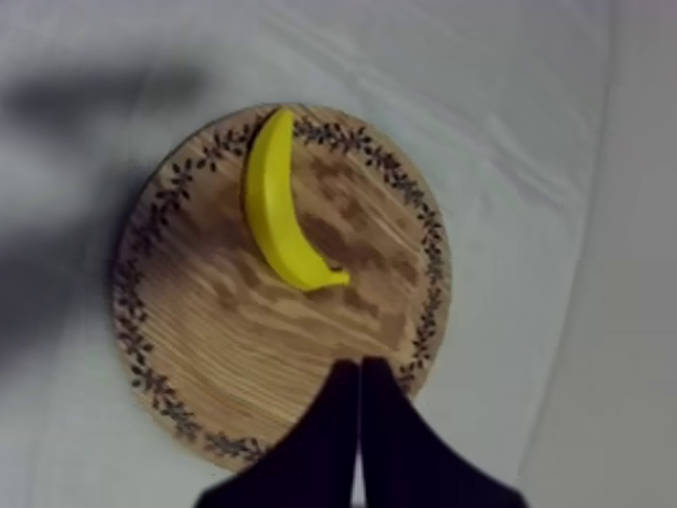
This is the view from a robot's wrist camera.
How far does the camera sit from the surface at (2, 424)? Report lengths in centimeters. 30 cm
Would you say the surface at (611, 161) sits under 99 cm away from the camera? Yes
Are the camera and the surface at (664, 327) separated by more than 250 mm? Yes
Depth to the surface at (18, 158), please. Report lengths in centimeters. 30 cm
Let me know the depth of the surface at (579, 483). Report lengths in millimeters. 531 mm
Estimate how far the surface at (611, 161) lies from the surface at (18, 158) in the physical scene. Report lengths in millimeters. 646 mm
